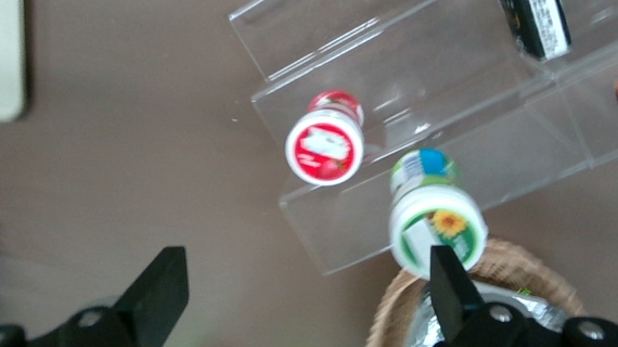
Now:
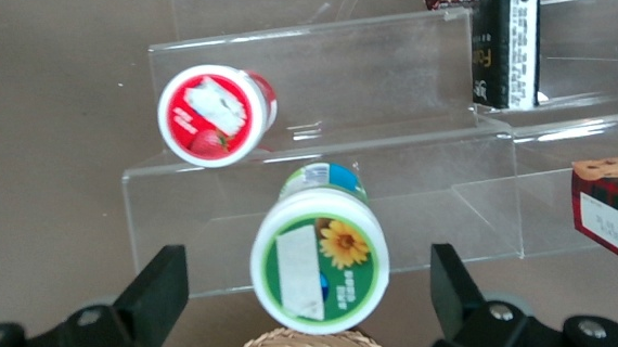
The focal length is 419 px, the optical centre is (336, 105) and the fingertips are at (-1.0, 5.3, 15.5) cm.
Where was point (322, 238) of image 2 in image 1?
[432, 225]
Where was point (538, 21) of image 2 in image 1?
out of view
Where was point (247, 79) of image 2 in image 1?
[338, 117]
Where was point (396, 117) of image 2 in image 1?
[458, 81]
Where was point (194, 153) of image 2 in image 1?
[323, 178]
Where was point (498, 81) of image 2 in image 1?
[531, 39]
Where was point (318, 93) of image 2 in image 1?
[389, 86]
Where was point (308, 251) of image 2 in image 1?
[426, 234]
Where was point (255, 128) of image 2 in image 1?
[357, 148]
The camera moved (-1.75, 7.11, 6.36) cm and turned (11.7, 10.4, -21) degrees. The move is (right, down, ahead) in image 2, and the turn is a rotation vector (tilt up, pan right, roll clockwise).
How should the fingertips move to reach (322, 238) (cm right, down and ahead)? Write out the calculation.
In image 1: (432, 225)
Lens distortion: small
Corrected for the turn = (432, 225) rotated by (-11.7, -10.4, 21) degrees = (292, 336)
Parallax in y = 336 - 238 = 98 px
Pixels from centre = 336 - 105 = 231 px
Depth = (focal length * move down - pixels from centre * move ahead) / parallax = (419 * 7.11 - 231 * 6.36) / 98 = (2979.09 - 1469.16) / 98 = 1509.93 / 98 = 15.4 cm
Right of the camera = (x - centre x) * depth / focal length = (322 - 336) * 15.4 / 419 = -0.5 cm
Down from the camera = (y - centre y) * depth / focal length = (238 - 105) * 15.4 / 419 = 4.9 cm
From the fingertips = (right, down, depth) - fingertips = (-0.5, 4.9, 15.4) - (-1.0, 5.3, 15.5) = (0.5, -0.4, -0.1) cm
Would the fingertips close on that exact spot? yes
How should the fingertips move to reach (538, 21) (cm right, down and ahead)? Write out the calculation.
In image 1: out of view, so can't triangulate
Depth ≈ 24.7 cm
Right of the camera = (x - centre x) * depth / focal length = (538 - 336) * 24.7 / 419 = 11.9 cm
Down from the camera = (y - centre y) * depth / focal length = (21 - 105) * 24.7 / 419 = -5.0 cm
From the fingertips = (right, down, depth) - fingertips = (11.9, -5.0, 24.7) - (-1.0, 5.3, 15.5) = (12.9, -10.3, 9.2) cm
Would the fingertips close on that exact spot? no
